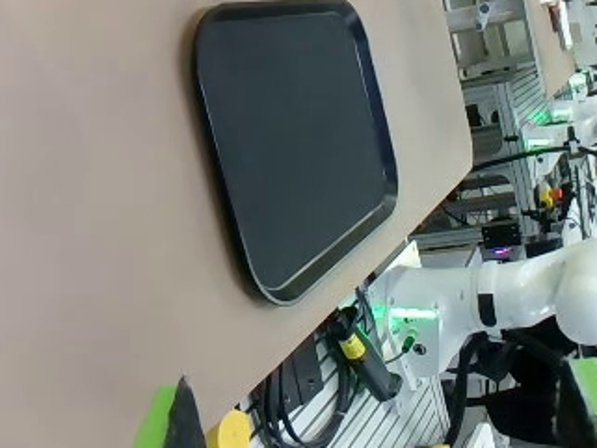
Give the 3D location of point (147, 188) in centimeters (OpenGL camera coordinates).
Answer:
(-10.7, 2.3, -46.8)

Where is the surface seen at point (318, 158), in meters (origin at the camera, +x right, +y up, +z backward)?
(0.020, 0.065, -0.679)

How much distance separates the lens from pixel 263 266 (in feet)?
1.897

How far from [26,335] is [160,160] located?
16.9 centimetres

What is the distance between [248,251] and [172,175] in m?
0.091

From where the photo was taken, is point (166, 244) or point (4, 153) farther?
point (166, 244)

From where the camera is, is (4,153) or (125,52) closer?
(4,153)

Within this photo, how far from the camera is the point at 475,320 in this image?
3.496 feet

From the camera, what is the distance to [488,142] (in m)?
2.810

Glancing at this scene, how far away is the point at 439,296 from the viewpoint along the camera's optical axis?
107.1 cm

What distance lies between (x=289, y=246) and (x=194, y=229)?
13.1 centimetres

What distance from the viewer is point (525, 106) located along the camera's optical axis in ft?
8.819

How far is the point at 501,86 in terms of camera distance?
2609 millimetres

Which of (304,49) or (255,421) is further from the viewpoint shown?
(255,421)

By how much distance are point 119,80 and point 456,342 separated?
2.657ft

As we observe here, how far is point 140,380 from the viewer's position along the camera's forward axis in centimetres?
44.0

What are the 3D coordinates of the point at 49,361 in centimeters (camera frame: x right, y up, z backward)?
(-14.8, -8.3, -37.7)

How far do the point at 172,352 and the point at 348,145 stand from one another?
13.80 inches

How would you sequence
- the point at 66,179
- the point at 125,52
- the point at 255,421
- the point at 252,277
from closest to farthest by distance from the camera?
the point at 66,179 < the point at 125,52 < the point at 252,277 < the point at 255,421

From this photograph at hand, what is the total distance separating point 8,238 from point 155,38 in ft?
0.654

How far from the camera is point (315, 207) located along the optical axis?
0.660 meters

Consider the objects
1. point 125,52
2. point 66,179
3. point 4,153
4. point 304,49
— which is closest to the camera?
point 4,153

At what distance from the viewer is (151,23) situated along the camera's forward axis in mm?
480
